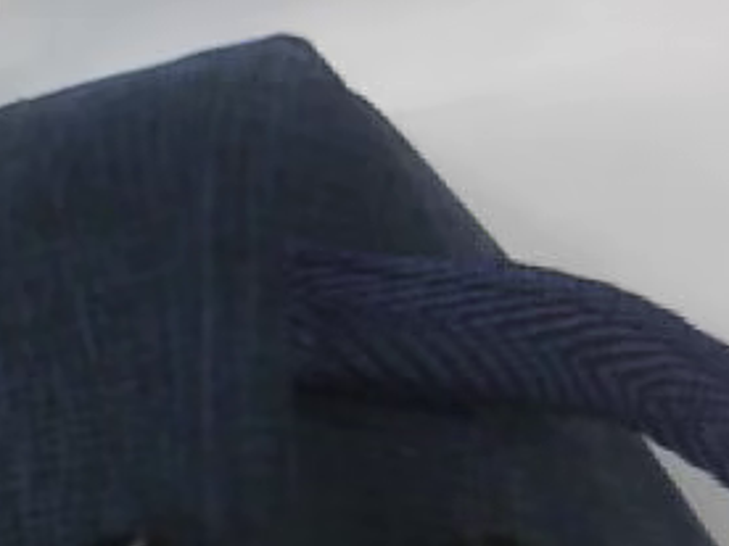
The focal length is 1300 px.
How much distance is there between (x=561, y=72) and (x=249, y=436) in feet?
0.660

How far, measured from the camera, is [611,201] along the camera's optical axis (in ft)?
0.925

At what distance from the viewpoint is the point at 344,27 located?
33.7 cm

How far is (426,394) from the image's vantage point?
0.124m

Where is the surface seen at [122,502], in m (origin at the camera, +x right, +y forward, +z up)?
(-0.022, 0.115, -0.021)

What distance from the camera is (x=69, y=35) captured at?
0.393 metres

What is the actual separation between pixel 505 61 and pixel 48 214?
19.3cm

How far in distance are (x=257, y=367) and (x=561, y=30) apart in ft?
0.665

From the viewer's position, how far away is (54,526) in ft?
0.379

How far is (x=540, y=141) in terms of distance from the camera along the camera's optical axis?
0.296m

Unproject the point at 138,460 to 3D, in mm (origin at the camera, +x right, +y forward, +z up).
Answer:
(-20, 116, -17)

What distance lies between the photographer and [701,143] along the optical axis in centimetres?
27.6

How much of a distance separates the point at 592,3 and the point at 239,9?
0.104 m

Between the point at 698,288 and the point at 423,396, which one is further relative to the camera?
the point at 698,288

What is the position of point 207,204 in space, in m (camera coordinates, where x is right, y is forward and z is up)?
(-0.016, 0.128, 0.007)

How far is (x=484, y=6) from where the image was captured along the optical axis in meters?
0.316

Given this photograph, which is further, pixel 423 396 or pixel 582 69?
pixel 582 69

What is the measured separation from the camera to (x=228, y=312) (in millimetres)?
121
